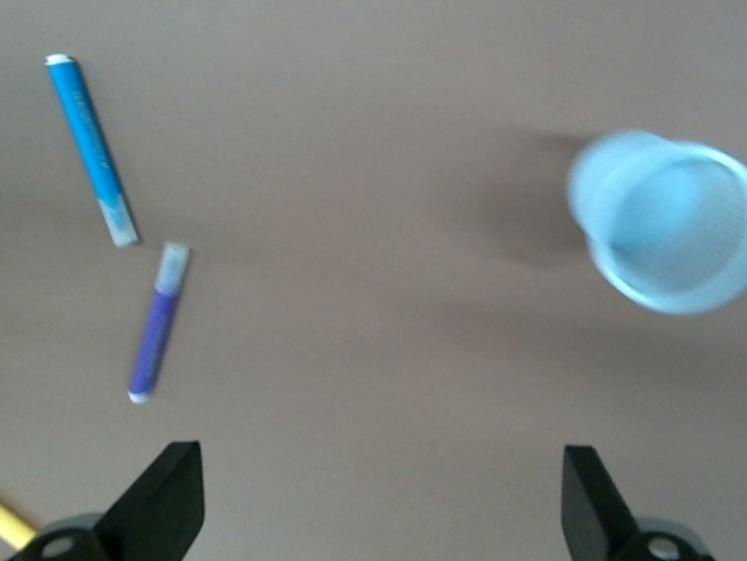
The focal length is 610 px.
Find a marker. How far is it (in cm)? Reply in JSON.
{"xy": [63, 68], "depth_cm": 40.3}
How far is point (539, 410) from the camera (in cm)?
46.2
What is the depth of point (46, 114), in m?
0.419
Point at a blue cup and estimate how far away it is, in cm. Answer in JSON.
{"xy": [673, 215], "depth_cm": 41.2}
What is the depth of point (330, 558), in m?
0.510
